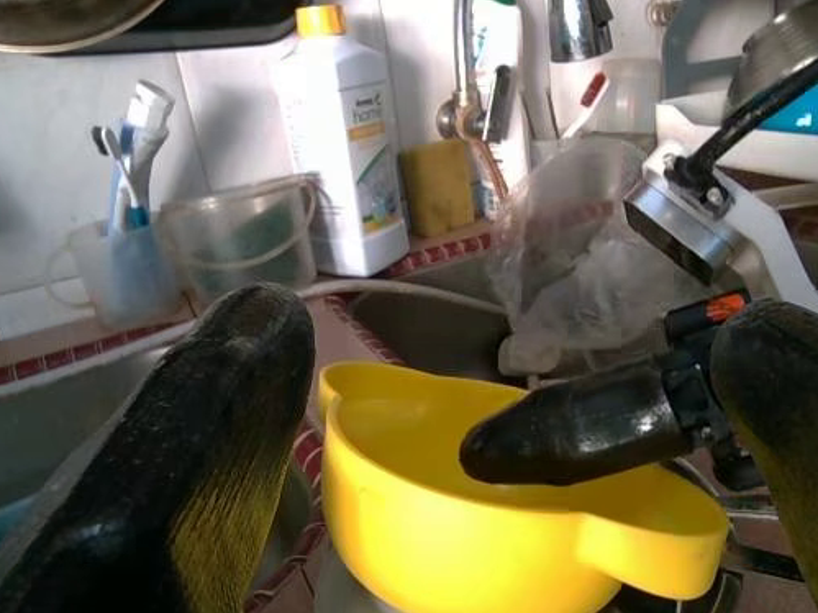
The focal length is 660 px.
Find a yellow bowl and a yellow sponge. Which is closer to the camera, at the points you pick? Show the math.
Yellow bowl: pixel (476, 558), depth ≈ 17.1 cm
Yellow sponge: pixel (436, 169), depth ≈ 65.3 cm
Comparison: 17.1 < 65.3
Closer: yellow bowl
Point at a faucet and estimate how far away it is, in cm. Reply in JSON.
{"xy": [579, 9], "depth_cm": 49.8}
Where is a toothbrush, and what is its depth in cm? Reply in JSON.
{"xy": [592, 95], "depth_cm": 70.3}
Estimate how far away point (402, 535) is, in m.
0.178
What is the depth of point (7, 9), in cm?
43.6
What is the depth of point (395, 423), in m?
0.255
